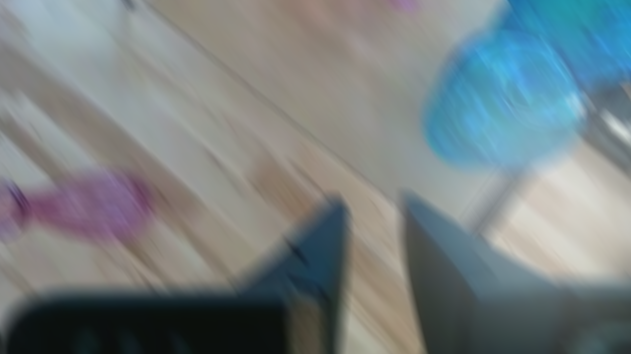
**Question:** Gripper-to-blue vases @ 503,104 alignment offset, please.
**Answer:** right 6.2 cm, up 1.7 cm

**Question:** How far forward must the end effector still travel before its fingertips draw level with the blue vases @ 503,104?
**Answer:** 6.4 cm

